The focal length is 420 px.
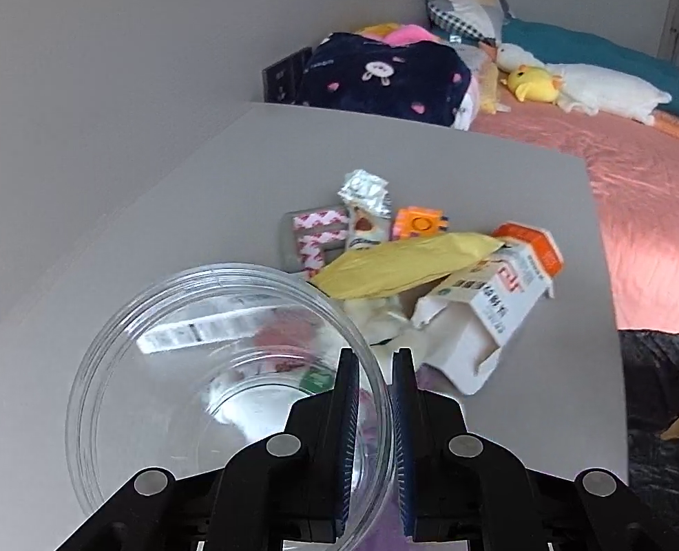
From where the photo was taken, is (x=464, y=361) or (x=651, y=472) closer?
(x=464, y=361)

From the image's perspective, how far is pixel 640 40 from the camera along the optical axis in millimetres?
2121

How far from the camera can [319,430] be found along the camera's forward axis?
87mm

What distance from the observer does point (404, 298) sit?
285mm

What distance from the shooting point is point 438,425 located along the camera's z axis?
8.9cm

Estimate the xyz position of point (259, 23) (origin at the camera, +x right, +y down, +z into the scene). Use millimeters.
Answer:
(-131, -388, 567)

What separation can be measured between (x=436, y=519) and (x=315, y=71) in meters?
0.738

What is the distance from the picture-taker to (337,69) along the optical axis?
2.174 feet

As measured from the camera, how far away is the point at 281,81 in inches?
26.44

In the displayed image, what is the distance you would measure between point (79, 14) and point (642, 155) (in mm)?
1525

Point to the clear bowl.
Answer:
[211, 382]

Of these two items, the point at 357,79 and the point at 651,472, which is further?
the point at 357,79

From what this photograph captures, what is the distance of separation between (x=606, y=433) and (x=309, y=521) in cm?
24.4

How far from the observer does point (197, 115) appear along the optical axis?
50.9 centimetres

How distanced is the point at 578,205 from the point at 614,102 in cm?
138.4

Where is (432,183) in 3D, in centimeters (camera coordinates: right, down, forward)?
(9.7, -9.7, 42.9)

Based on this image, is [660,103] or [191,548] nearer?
[191,548]

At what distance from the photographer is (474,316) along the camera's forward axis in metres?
0.255
